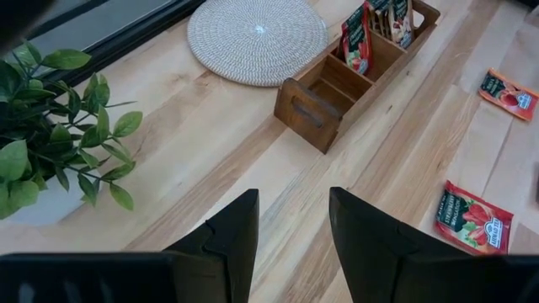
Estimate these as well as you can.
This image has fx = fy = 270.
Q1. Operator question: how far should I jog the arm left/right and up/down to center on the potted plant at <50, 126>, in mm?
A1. left: 171 millimetres, up: 7 millimetres

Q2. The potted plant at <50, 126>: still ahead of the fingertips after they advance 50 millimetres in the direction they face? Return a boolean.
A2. true

